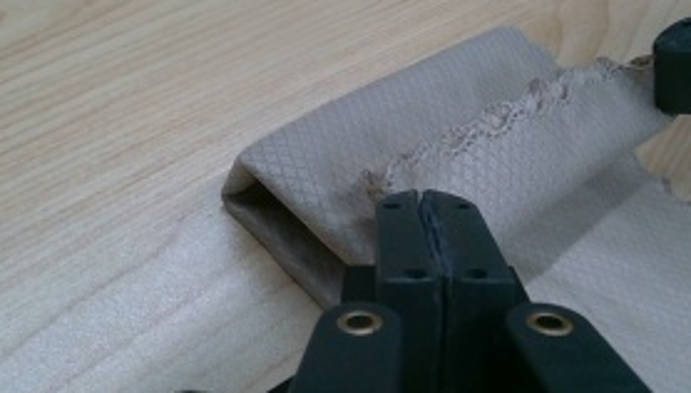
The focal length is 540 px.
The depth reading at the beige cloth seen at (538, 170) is 0.124 m.
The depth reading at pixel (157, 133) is 0.156 m.
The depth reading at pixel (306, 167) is 0.125 m.
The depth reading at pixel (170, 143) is 0.155 m.
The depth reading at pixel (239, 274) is 0.138 m.
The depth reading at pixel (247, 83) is 0.173 m.
